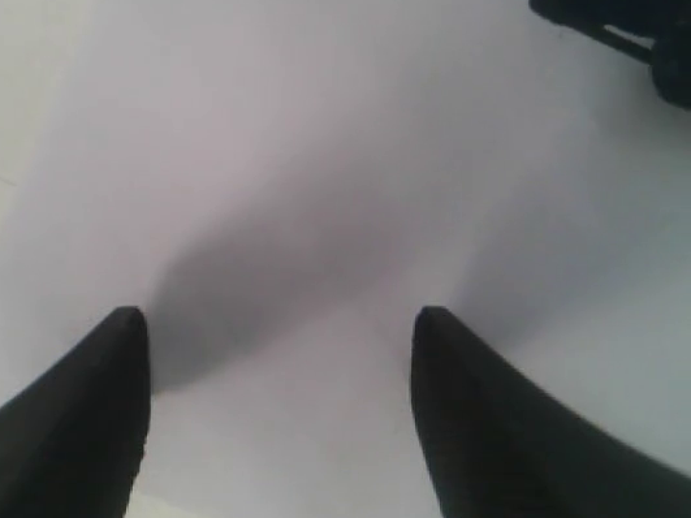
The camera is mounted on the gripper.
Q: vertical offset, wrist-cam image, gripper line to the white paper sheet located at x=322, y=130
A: 38 millimeters up
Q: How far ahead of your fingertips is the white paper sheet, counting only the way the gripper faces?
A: 20 millimeters
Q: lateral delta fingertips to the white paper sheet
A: 8 millimeters to the right
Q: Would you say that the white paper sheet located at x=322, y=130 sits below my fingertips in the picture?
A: no
